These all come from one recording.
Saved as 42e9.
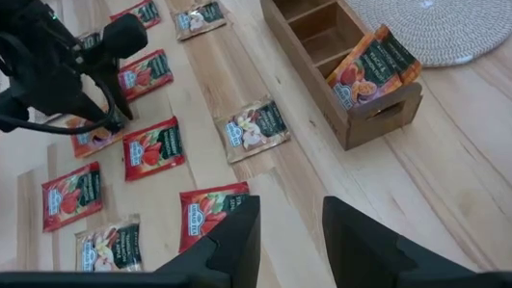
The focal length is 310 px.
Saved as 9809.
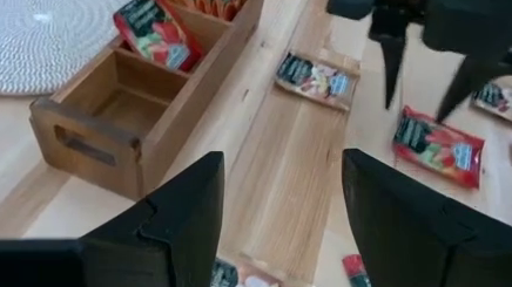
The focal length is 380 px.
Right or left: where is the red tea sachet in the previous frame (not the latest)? left
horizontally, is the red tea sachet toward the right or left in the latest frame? right
